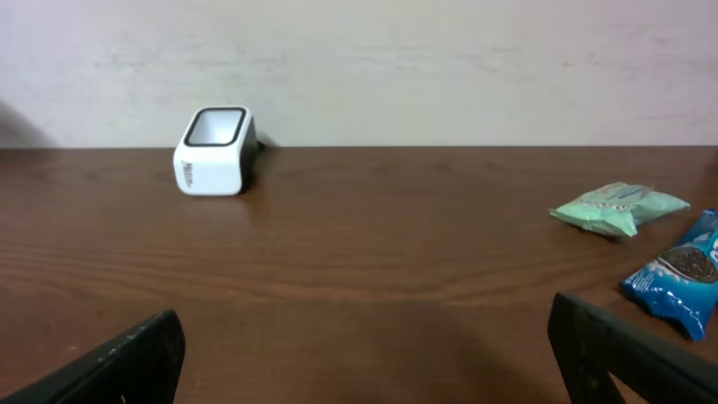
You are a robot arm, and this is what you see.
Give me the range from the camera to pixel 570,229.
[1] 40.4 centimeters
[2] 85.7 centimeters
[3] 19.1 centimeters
[1] 40.4 centimeters
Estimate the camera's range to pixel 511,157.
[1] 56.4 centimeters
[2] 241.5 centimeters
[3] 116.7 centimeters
[1] 56.4 centimeters
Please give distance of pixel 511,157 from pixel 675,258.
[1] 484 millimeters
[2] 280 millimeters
[2] 280 millimeters
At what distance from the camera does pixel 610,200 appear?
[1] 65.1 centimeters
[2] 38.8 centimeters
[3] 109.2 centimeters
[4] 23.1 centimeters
[2] 38.8 centimeters
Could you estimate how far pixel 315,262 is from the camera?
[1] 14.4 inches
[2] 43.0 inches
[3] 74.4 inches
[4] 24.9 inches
[1] 14.4 inches
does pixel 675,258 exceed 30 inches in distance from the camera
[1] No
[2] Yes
[1] No
